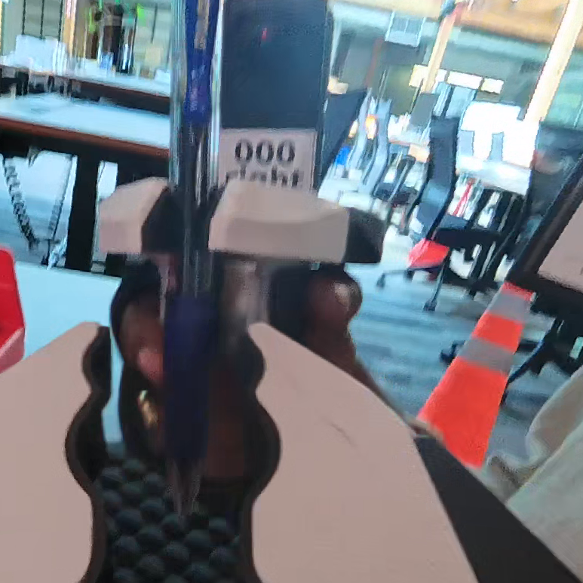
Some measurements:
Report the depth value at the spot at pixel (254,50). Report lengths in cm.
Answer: 24.6
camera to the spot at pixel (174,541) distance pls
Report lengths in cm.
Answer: 28.1
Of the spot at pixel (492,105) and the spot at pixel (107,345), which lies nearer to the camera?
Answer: spot at pixel (107,345)
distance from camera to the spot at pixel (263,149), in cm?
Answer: 25.6
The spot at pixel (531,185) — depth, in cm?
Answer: 322.7
